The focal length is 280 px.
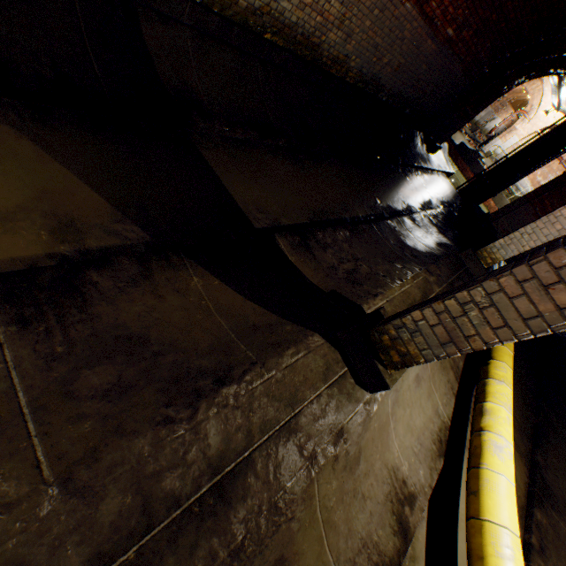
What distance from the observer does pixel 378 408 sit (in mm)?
2697

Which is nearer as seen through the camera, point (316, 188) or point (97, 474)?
point (97, 474)

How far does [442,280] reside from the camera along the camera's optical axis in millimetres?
4980

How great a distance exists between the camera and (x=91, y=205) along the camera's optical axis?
2.39 metres

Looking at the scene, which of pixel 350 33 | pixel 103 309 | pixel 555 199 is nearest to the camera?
pixel 103 309

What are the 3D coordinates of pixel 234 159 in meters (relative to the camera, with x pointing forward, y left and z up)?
(3.83, 0.65, 1.67)

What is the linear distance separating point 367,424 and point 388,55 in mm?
7363

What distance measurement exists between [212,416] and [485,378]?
13.7ft

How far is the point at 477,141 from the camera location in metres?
27.8

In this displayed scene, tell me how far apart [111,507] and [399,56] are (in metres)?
8.62

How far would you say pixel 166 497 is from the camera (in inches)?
56.7

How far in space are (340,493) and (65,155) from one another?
3625 millimetres

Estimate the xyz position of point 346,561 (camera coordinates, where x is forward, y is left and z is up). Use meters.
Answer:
(2.14, -0.48, -2.11)

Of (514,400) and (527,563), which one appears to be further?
(514,400)

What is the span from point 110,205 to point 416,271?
4.24 metres

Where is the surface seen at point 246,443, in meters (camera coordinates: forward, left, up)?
(1.79, 0.23, -1.02)

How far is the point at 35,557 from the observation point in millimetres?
1122

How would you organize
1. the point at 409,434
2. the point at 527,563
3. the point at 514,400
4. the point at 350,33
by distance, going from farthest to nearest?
the point at 514,400
the point at 350,33
the point at 527,563
the point at 409,434

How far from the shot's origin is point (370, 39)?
554 cm

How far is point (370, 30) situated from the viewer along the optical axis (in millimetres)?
5336

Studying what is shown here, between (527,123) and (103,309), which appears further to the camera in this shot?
(527,123)

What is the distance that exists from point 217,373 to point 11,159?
229cm

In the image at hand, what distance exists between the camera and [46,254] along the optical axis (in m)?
2.04
